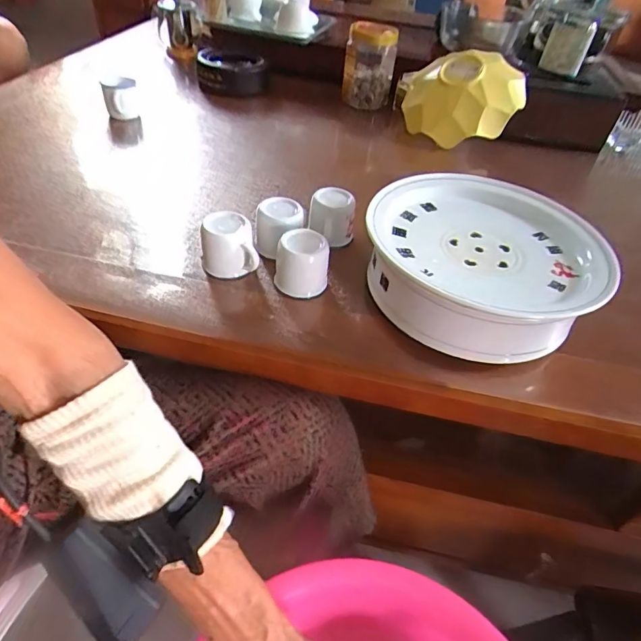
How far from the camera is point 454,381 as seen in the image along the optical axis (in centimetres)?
40.0

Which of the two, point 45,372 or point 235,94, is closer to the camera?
point 45,372

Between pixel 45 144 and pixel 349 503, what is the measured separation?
0.632 meters

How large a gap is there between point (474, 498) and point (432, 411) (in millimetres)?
198

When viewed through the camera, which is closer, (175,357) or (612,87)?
(175,357)

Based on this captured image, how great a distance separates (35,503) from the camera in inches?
15.33

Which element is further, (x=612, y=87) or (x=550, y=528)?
(x=612, y=87)

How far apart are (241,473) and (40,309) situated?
22.7 centimetres

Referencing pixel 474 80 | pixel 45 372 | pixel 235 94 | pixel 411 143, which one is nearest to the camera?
pixel 45 372

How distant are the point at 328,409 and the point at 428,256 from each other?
17.0 centimetres

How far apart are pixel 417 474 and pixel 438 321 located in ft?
0.836

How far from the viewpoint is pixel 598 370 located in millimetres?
433

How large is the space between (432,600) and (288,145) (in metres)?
0.913

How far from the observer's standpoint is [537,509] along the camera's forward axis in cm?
53.0

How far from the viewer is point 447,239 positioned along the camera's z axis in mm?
447

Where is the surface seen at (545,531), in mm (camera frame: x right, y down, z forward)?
(272, 255, 544)

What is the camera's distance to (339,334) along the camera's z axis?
0.430 meters

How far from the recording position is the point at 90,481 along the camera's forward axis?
265 mm

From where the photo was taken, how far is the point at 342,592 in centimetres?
39.6

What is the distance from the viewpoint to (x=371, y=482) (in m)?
0.551

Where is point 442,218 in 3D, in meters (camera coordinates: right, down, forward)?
(0.130, -0.109, 0.481)

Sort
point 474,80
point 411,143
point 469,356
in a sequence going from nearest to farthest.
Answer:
point 469,356, point 474,80, point 411,143

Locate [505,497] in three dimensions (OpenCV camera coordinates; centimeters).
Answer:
(22.0, 21.0, 53.4)
